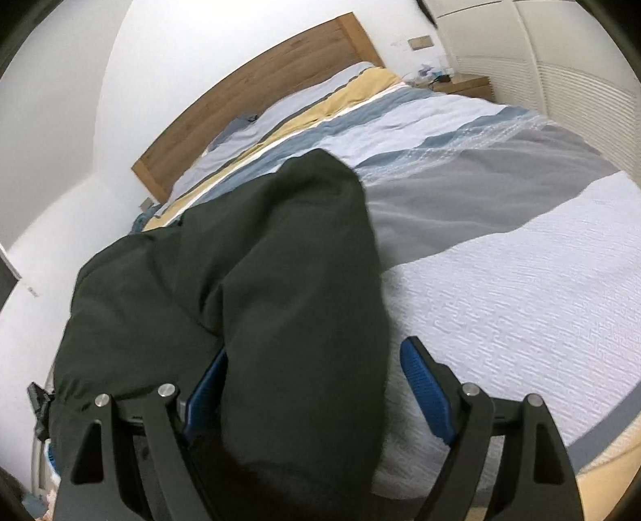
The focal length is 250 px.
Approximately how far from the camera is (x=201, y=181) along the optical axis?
116.5cm

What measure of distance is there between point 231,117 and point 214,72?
1.095ft

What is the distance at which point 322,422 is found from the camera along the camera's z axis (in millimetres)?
77

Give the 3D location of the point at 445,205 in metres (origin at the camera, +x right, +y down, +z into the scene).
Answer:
(0.118, -0.053, 0.212)

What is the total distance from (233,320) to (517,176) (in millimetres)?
281

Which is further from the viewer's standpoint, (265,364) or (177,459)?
(265,364)

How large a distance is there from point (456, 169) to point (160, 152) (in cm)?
180.6

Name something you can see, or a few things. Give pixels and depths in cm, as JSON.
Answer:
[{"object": "wooden headboard", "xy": [257, 91], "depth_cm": 116.1}, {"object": "dark green garment", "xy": [289, 289], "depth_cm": 10.3}, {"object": "bed", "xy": [525, 289], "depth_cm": 12.3}, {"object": "small wooden nightstand", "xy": [468, 85], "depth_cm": 83.4}]

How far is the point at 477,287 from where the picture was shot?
14.4 centimetres

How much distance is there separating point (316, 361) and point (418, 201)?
7.82 inches

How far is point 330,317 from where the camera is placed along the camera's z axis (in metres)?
0.098

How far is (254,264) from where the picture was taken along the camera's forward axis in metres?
0.107

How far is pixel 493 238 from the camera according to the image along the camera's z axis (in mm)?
162

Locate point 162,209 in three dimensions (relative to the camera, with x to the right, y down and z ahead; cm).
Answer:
(-96.6, -32.2, 129.7)

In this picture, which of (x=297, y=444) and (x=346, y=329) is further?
(x=346, y=329)

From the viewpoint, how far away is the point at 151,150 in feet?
4.396

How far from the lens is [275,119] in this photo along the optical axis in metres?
1.052
